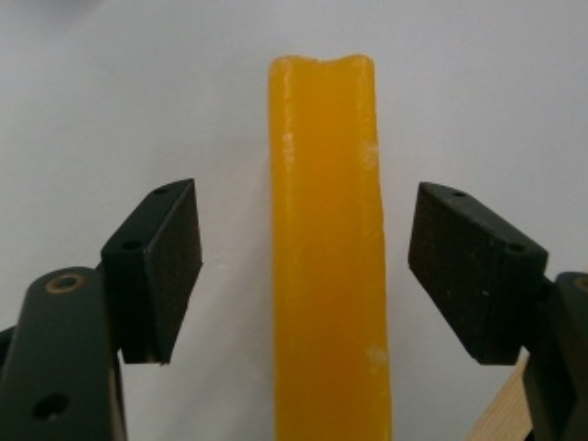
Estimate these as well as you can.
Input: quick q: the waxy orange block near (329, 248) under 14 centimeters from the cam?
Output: Yes.
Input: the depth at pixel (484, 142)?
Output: Approximately 18.2 centimeters.
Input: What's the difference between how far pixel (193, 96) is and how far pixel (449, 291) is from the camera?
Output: Approximately 8.3 centimeters.
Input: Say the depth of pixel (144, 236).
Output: Approximately 7.8 centimeters.
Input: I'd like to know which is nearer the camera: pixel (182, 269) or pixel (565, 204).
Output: Pixel (182, 269).
